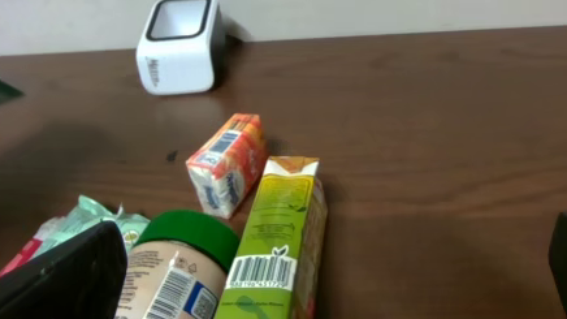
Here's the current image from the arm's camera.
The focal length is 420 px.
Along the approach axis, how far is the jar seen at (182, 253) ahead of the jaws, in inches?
3.8 inches
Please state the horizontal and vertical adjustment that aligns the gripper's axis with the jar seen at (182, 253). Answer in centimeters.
left: 7.9 centimeters / down: 9.5 centimeters
